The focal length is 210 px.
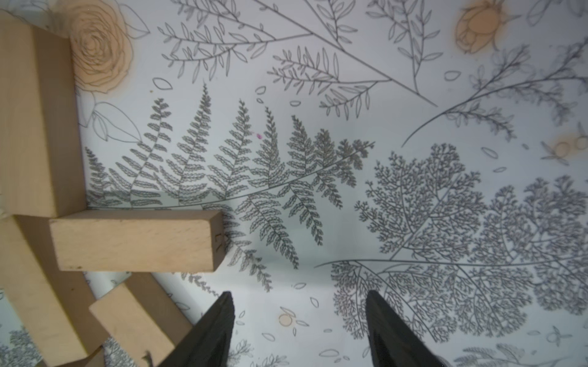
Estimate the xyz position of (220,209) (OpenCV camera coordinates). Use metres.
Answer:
(-0.039, 0.012, 0.106)

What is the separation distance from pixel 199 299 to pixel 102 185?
0.08m

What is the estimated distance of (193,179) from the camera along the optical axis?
0.341ft

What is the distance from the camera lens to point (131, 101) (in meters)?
0.10

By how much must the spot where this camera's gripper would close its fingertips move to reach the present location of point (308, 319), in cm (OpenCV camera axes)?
(0.6, 2.0, 2.0)

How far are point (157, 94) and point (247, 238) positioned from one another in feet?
0.26

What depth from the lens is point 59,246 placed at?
95 millimetres

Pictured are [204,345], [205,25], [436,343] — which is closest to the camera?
[204,345]

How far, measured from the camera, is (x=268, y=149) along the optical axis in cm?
10.1

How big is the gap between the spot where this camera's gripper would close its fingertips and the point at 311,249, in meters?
0.02

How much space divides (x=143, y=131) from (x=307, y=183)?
3.30 inches

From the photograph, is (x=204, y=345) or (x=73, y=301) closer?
(x=204, y=345)

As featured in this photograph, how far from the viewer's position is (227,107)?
0.322ft

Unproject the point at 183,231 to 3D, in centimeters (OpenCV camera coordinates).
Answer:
(-5.1, 2.0, 9.3)

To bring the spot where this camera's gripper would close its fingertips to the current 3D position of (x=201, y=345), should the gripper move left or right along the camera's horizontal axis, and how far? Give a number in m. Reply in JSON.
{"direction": "left", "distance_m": 0.031}

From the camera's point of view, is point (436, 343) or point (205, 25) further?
point (436, 343)

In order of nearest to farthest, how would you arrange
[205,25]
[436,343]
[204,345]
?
[204,345]
[205,25]
[436,343]

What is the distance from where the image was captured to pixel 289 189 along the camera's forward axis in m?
0.10

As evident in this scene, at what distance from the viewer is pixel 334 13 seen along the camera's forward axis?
0.298 feet

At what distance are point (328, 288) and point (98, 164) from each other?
133mm

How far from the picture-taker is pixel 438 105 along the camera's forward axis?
0.315 ft

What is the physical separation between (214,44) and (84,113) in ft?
0.23

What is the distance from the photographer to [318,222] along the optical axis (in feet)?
0.35

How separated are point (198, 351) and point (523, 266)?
156 mm

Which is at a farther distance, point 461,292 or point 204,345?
point 461,292

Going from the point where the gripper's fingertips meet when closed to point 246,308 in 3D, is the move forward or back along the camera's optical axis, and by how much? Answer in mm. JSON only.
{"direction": "forward", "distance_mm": 20}

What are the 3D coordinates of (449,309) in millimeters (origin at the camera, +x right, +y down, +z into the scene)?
(83, 64, 112)
